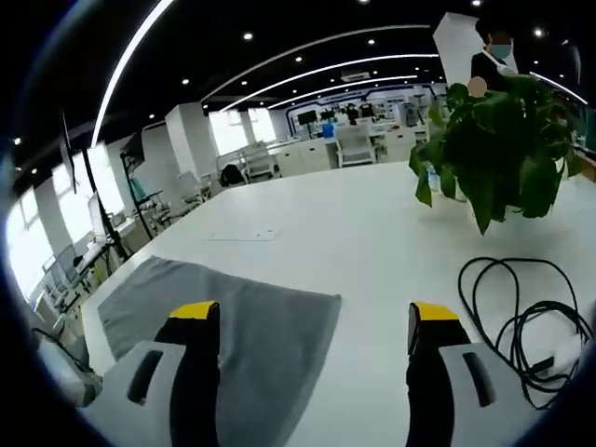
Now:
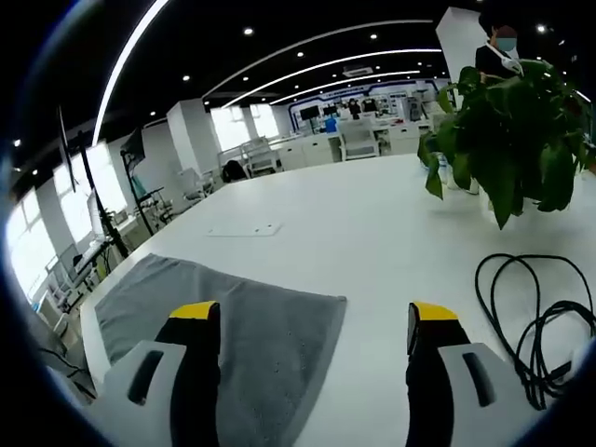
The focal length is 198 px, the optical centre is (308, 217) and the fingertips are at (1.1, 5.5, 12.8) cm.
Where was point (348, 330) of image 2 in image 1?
[343, 325]
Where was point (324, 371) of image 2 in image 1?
[321, 362]
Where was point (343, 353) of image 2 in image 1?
[338, 349]
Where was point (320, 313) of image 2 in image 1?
[317, 310]
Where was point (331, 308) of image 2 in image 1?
[327, 306]
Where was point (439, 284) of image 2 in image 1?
[425, 285]
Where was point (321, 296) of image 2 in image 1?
[319, 294]
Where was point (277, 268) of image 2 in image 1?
[277, 270]
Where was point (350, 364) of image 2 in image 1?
[345, 356]
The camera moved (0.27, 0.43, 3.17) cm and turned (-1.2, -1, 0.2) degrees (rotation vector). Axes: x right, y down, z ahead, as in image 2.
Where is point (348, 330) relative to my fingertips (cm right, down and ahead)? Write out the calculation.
Match in image 1: (343, 325)
Lens distortion: too large to triangulate
Depth: about 20.0 cm
Right of the camera: about 4.6 cm
Down from the camera: about 13.1 cm
Offset = (right, down, depth) - fingertips = (4.6, 13.1, 20.0) - (1.1, 5.5, 12.8) = (3.5, 7.6, 7.2) cm
Between the fingers? no
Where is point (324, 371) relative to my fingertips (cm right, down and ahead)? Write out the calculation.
Match in image 1: (321, 362)
Lens distortion: too large to triangulate
Depth: about 15.9 cm
Right of the camera: about 1.6 cm
Down from the camera: about 15.9 cm
Offset = (right, down, depth) - fingertips = (1.6, 15.9, 15.9) - (1.1, 5.5, 12.8) = (0.5, 10.4, 3.1) cm
Between the fingers? no
